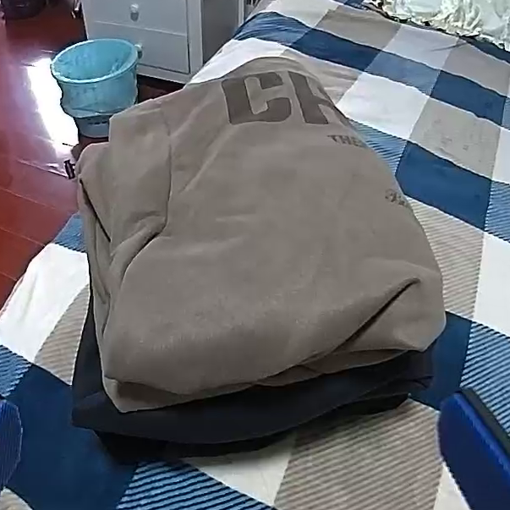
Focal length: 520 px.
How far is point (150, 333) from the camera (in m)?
0.326
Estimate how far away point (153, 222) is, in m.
0.396
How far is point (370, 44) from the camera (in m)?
1.053
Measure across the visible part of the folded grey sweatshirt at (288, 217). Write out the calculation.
Real size ≈ 26.4 cm
Edges: (90, 265), (401, 190)
Size in the image = √((401 - 90)² + (265 - 190)²) = 320 px
